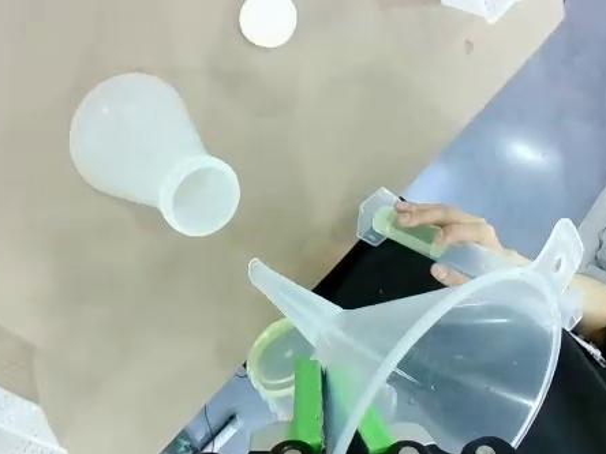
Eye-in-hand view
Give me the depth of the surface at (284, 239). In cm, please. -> 55.2 cm
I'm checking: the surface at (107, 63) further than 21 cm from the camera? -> Yep
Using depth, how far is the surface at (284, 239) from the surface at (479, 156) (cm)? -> 181.5 cm
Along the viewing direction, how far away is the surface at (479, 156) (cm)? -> 213.4 cm
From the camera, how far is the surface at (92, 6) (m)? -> 0.337 m
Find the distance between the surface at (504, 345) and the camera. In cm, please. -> 16.3 cm
